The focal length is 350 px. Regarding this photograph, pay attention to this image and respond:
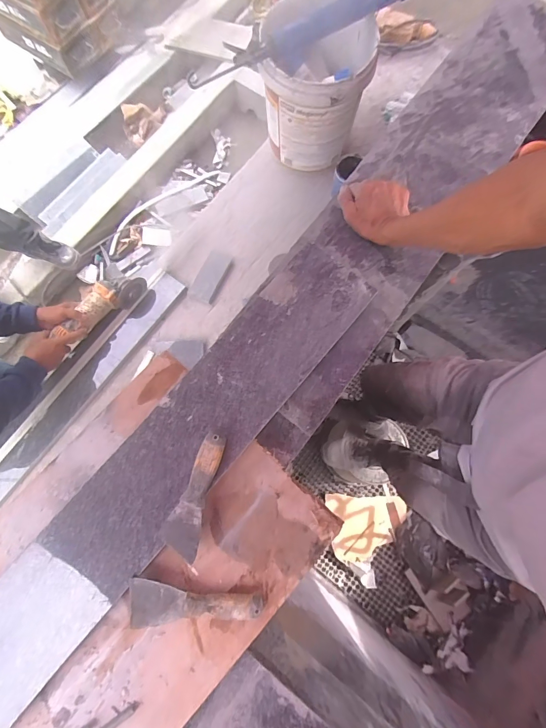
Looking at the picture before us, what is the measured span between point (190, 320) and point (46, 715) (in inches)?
33.51

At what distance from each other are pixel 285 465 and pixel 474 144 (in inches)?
27.65

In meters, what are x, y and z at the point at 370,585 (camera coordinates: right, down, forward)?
(0.431, 0.979, 1.547)

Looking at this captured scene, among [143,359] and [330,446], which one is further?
[330,446]

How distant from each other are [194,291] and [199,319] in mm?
92

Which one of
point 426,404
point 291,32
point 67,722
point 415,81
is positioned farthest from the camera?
point 415,81

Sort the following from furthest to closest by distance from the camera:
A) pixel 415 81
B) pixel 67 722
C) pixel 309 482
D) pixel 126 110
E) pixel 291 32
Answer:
pixel 126 110
pixel 309 482
pixel 415 81
pixel 291 32
pixel 67 722

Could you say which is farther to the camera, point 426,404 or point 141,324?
point 141,324

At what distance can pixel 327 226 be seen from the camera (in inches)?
25.15

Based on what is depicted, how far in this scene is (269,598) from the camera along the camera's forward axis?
0.484 meters

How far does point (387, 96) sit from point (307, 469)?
1.556 meters

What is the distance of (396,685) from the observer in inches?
41.86

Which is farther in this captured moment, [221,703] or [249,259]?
[249,259]

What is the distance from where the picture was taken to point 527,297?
1198mm

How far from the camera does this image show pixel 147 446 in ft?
1.704

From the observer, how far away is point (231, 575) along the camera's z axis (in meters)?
0.496

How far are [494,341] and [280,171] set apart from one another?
45.42 inches

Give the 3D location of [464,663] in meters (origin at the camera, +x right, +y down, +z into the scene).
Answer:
(0.762, 1.196, 1.396)

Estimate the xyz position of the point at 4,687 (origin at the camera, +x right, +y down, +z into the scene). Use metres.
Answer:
(-0.351, 0.423, 0.458)

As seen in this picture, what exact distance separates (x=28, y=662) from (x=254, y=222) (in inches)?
44.34

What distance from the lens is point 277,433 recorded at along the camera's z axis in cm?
55.8

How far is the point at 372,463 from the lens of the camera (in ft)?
4.155

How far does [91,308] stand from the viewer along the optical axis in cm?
97.8
